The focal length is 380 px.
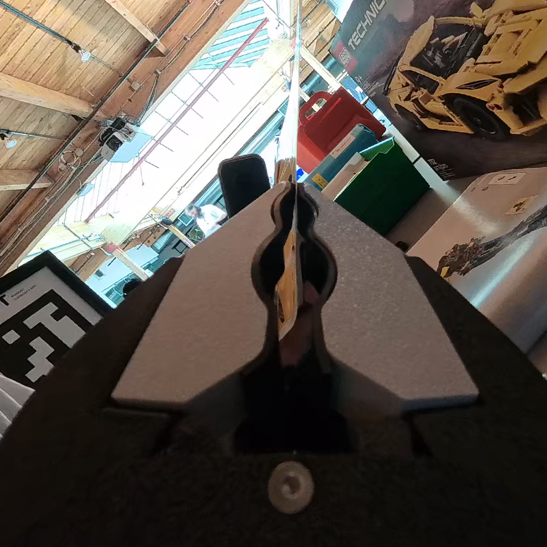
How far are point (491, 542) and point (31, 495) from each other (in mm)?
60

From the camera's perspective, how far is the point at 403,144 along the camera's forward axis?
3.276 feet

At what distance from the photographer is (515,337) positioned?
8.80 inches

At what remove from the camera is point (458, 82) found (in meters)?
0.351

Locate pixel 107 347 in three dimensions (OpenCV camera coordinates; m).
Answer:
(-0.031, 0.013, 0.078)

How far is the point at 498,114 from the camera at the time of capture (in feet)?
1.139

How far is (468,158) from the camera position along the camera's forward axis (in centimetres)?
45.0

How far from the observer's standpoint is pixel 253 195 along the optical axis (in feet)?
1.137

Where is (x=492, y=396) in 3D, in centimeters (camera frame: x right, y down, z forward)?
(3.8, 2.0, 6.5)

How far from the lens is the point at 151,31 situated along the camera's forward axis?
4688 mm

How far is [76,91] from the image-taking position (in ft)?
15.051

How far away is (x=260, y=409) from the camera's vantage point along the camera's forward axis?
0.081 metres

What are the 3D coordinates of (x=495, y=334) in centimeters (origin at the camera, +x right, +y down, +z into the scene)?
(4.4, 1.1, 7.5)
